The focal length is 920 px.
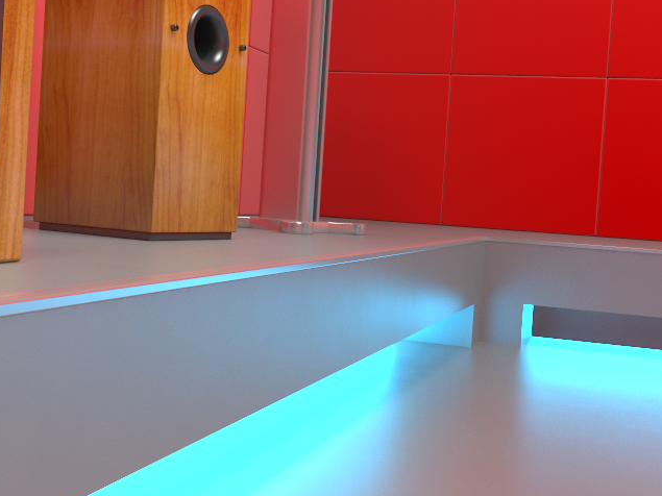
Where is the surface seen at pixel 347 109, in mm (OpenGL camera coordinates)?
(57, 472, -3146)

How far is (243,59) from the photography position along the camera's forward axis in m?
1.44

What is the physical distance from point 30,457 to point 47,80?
0.88 m

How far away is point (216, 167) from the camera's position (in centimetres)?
141

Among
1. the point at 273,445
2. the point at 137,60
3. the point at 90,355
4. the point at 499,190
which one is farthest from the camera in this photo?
the point at 499,190

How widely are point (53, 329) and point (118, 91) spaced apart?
29.3 inches

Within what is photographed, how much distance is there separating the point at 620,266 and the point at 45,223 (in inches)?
51.3

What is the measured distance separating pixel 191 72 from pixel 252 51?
1.45m

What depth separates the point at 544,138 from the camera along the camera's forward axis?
9.61 feet

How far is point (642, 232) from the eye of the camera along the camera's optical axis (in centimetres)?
284

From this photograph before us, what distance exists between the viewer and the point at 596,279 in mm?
2121

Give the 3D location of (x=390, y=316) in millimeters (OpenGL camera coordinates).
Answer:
(93, -106, -1441)

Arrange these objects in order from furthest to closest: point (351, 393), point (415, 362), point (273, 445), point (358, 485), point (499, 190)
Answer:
1. point (499, 190)
2. point (415, 362)
3. point (351, 393)
4. point (273, 445)
5. point (358, 485)

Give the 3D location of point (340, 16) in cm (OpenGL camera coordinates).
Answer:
(3, 79, -314)

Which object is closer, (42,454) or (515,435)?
(42,454)

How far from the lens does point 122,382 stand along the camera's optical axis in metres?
0.72

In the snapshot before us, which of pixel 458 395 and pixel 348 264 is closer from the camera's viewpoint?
pixel 348 264

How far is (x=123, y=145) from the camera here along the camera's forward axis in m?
1.31

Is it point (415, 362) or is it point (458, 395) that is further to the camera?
point (415, 362)

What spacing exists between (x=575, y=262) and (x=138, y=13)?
1.24 meters

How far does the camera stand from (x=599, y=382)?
1782 millimetres

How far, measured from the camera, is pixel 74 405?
0.66 meters

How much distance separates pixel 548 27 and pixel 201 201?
1879 millimetres
